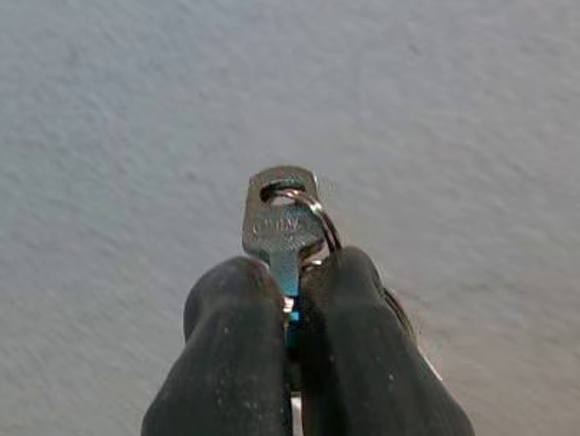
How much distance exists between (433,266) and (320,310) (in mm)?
58

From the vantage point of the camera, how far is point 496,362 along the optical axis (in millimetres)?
130

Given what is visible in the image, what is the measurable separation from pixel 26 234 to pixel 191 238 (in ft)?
0.16

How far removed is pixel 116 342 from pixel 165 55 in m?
0.07

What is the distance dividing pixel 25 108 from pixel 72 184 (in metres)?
0.02

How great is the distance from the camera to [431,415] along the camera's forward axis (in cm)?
6.3

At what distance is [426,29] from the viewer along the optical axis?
130 mm

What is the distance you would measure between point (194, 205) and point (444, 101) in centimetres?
6.2

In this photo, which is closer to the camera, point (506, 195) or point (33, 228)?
point (506, 195)

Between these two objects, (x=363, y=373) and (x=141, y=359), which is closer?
(x=363, y=373)

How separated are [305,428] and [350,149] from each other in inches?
2.83

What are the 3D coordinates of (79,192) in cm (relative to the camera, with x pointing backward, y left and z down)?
(-14.9, 5.5, -0.7)

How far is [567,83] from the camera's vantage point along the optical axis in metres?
0.13

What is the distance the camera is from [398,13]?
0.431ft

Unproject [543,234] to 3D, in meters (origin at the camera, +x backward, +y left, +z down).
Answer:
(-0.128, -0.053, 0.004)

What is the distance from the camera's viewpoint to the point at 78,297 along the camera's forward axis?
0.497ft

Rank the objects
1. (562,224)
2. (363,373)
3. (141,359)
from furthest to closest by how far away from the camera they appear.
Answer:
(141,359) → (562,224) → (363,373)

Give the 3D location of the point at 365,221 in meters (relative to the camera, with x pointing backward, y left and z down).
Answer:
(-0.134, -0.017, 0.001)

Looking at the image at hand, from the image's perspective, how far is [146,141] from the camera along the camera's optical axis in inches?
5.70

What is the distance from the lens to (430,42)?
13.0cm

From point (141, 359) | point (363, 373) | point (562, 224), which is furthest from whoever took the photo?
point (141, 359)

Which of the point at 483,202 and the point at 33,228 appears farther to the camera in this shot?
the point at 33,228

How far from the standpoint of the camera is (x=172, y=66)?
0.14 metres
